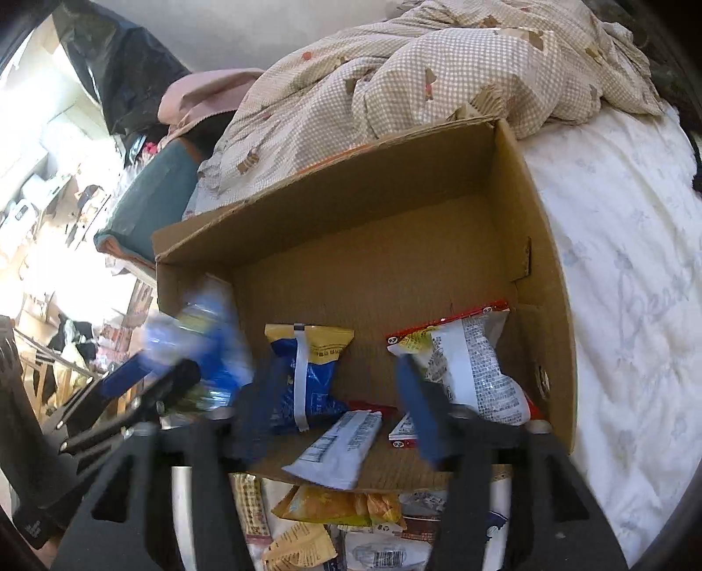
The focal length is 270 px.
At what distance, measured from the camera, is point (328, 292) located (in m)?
0.240

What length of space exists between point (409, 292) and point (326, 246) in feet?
0.279

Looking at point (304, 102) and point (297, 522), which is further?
point (304, 102)

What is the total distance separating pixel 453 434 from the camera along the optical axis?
0.214 ft

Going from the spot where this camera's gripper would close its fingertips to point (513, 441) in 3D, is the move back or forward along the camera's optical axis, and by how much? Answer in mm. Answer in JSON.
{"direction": "back", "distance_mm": 71}

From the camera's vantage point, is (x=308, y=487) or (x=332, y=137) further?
(x=332, y=137)

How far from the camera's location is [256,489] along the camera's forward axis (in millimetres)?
219

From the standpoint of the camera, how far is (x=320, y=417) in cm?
19.3

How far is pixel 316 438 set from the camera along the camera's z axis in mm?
185

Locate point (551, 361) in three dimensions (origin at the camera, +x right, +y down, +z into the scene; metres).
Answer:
(0.116, 0.038, 0.111)

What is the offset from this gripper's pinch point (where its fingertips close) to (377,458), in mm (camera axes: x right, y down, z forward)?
(23, 73, 24)

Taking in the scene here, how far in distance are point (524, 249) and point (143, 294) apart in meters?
2.635

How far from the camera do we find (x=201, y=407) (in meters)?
0.146

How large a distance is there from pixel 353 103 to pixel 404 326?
35.2 cm

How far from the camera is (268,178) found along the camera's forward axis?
1.597 feet

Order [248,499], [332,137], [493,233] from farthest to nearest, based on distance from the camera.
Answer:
1. [332,137]
2. [248,499]
3. [493,233]

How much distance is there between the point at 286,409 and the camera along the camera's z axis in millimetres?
188

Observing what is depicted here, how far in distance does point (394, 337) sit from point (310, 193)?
0.411ft

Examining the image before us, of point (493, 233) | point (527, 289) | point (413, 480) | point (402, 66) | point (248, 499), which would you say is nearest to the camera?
point (413, 480)

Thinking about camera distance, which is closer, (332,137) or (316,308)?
(316,308)

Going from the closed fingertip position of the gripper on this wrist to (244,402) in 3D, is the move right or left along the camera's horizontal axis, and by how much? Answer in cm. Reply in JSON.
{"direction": "left", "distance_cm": 3.4}

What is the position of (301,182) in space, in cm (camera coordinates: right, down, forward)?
(-2.2, -6.2, 14.4)

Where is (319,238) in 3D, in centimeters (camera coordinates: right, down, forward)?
(-1.9, -4.9, 24.4)

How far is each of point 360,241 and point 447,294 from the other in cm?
8.5

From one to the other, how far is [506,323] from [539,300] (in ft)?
0.200

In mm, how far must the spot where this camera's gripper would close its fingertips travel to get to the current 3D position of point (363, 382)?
100

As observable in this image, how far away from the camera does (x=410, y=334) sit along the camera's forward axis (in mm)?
197
